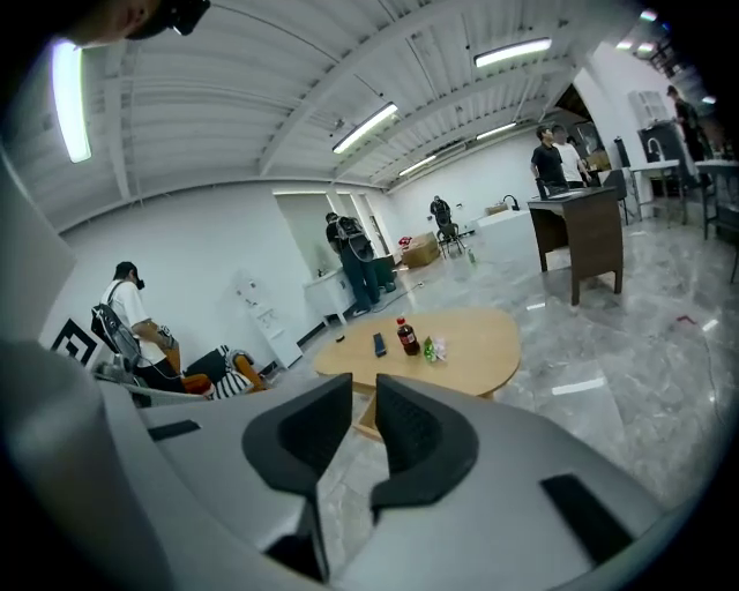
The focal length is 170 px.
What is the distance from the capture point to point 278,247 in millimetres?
2594

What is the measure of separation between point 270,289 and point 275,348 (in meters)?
0.900

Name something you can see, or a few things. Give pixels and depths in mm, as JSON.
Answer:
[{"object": "table", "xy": [467, 345], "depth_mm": 563}]

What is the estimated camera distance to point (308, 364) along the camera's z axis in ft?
6.236

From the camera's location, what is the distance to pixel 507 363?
409 millimetres

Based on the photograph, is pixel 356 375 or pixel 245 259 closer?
pixel 356 375

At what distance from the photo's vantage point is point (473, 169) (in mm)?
4149

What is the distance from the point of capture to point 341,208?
4052 millimetres

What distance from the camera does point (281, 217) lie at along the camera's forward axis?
8.934 feet

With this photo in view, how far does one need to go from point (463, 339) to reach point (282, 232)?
3005 mm

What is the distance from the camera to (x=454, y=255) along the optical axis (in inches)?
143.76

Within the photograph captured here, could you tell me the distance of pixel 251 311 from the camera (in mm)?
1827

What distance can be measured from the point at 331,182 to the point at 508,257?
13.442ft

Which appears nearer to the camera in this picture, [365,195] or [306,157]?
[306,157]

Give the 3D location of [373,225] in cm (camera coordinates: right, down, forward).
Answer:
(19.9, -206.4, 516.0)

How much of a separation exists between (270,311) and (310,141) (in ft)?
9.042

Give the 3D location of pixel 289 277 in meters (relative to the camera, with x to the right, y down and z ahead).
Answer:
(-1.240, -0.241, 2.643)

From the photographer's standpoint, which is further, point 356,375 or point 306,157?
point 306,157
